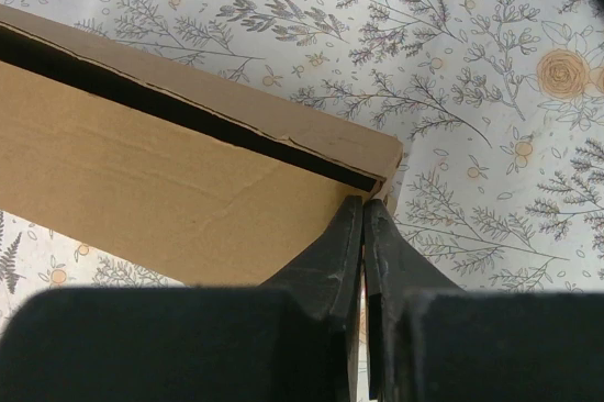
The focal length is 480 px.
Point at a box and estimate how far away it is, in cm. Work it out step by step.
Location: (181, 169)
Endpoints: (87, 243), (151, 55)
Size in pixels = sqrt((151 - 87)^2 + (243 - 55)^2) = 199 px
Physical size ≈ 8.7 cm
Depth = focal length * physical size / size in pixels = 480 * 8.7 / 199 = 21.0 cm
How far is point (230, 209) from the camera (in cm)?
18.8
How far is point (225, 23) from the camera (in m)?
0.391
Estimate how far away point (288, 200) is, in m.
0.186
